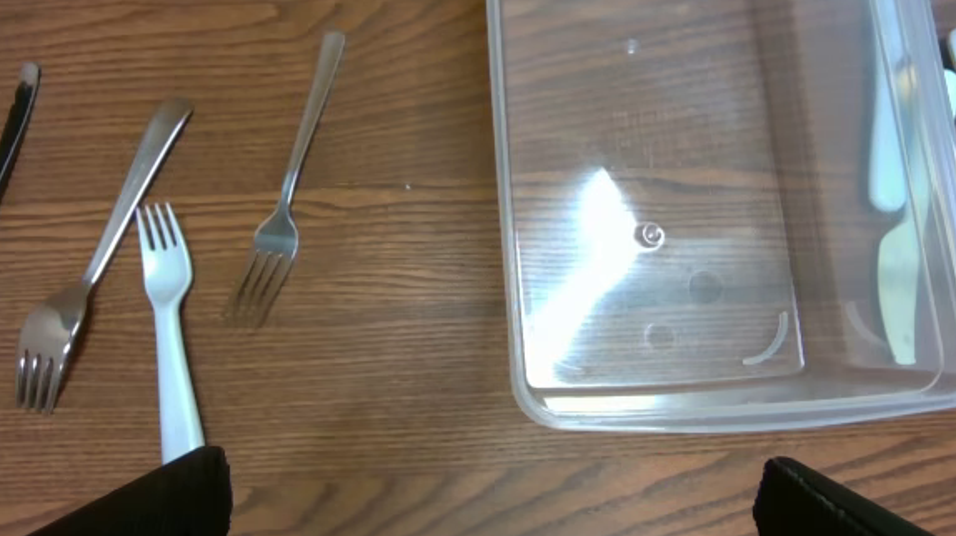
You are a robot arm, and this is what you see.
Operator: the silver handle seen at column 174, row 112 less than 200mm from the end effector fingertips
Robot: no
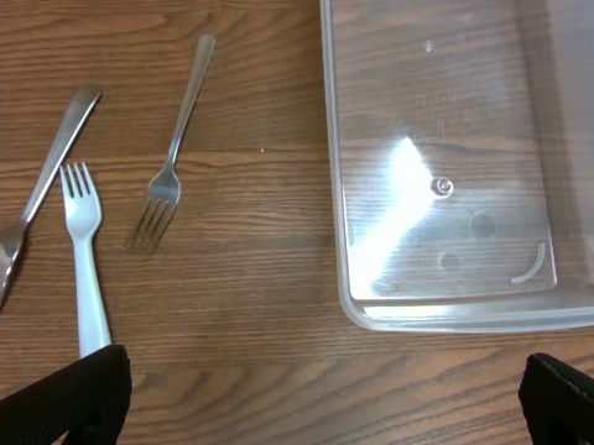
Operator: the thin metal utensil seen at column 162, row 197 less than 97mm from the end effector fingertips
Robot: no
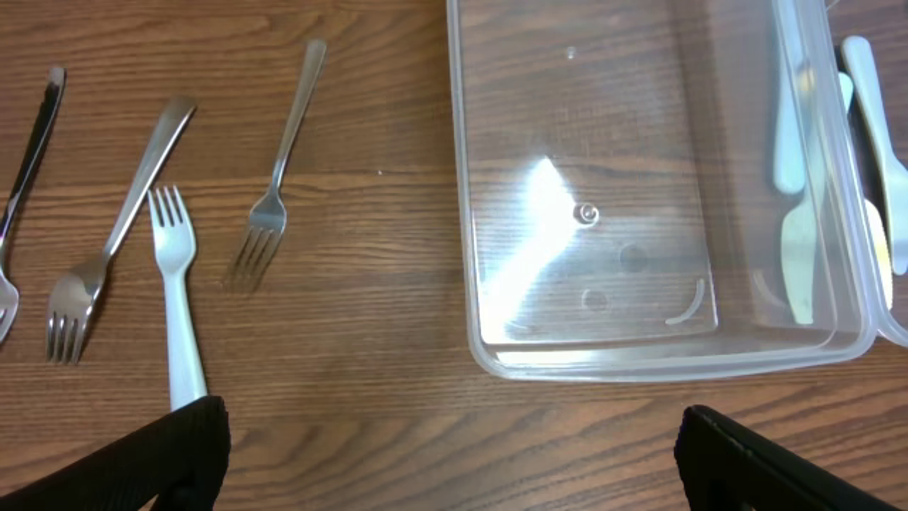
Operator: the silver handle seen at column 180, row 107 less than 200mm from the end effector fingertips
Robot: no
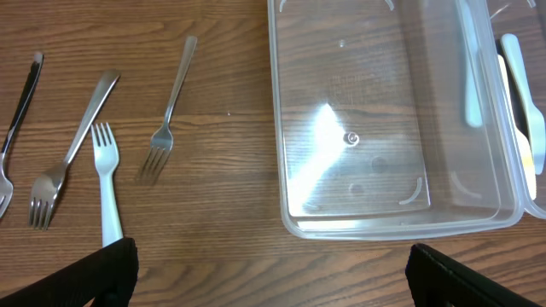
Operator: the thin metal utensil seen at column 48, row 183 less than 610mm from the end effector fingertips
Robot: yes
